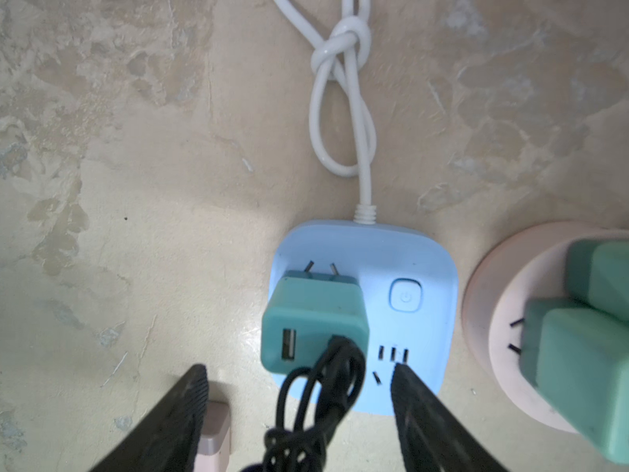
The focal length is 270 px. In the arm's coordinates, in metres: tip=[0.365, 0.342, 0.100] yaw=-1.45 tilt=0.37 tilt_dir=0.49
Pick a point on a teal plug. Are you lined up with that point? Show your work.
Teal plug: at (316, 305)
Spot straight below the gripper: (296, 384)
Error right in the picture ≈ 0.006 m
Error up in the picture ≈ 0.023 m
Picture right, in the arm's axes = (cos(yaw), sin(yaw)) = (cos(-1.45), sin(-1.45)) = (0.121, -0.993)
Picture up, in the arm's axes = (-sin(yaw), cos(yaw)) = (0.993, 0.121)
Move = error right * picture right + error up * picture up = 0.006 * (0.121, -0.993) + 0.023 * (0.993, 0.121) = (0.024, -0.003) m
New position = tip + move = (0.365, 0.342) + (0.024, -0.003) = (0.389, 0.339) m
Distance to move = sqrt(0.024^2 + (-0.003)^2) = 0.024 m
Lined up (within 0.02 m)? 0.024 >= 0.02, so no
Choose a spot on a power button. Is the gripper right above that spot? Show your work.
Power button: at (405, 295)
Spot straight below the gripper: (296, 384)
Error right in the picture ≈ 0.048 m
Error up in the picture ≈ 0.015 m
Picture right, in the arm's axes = (cos(yaw), sin(yaw)) = (cos(-1.45), sin(-1.45)) = (0.121, -0.993)
Picture up, in the arm's axes = (-sin(yaw), cos(yaw)) = (0.993, 0.121)
Move = error right * picture right + error up * picture up = 0.048 * (0.121, -0.993) + 0.015 * (0.993, 0.121) = (0.021, -0.046) m
New position = tip + move = (0.365, 0.342) + (0.021, -0.046) = (0.386, 0.296) m
Distance to move = sqrt(0.021^2 + (-0.046)^2) = 0.051 m
Lined up (within 0.02 m)? 0.051 >= 0.02, so no
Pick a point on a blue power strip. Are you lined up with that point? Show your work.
Blue power strip: at (402, 268)
Spot straight below the gripper: (296, 384)
Error right in the picture ≈ 0.047 m
Error up in the picture ≈ 0.029 m
Picture right, in the arm's axes = (cos(yaw), sin(yaw)) = (cos(-1.45), sin(-1.45)) = (0.121, -0.993)
Picture up, in the arm's axes = (-sin(yaw), cos(yaw)) = (0.993, 0.121)
Move = error right * picture right + error up * picture up = 0.047 * (0.121, -0.993) + 0.029 * (0.993, 0.121) = (0.034, -0.043) m
New position = tip + move = (0.365, 0.342) + (0.034, -0.043) = (0.399, 0.299) m
Distance to move = sqrt(0.034^2 + (-0.043)^2) = 0.055 m
Lined up (within 0.02 m)? 0.055 >= 0.02, so no
